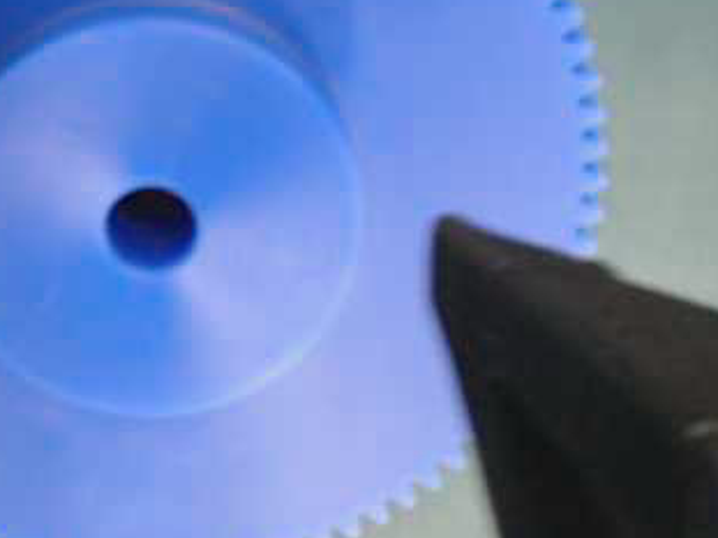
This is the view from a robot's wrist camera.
* **straight-line distance pixel (677, 430) to pixel (24, 486) (millimeters):** 137
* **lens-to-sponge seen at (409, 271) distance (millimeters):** Sponge not found
* **camera range to the large gear seen at (146, 215) (millimeters):** 202
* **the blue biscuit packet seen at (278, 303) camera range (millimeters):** Blue biscuit packet not visible
